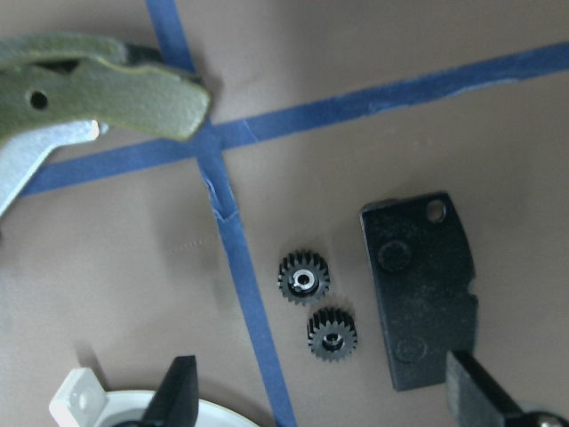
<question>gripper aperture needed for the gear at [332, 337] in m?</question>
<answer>0.021 m</answer>
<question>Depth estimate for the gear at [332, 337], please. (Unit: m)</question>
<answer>0.184 m</answer>
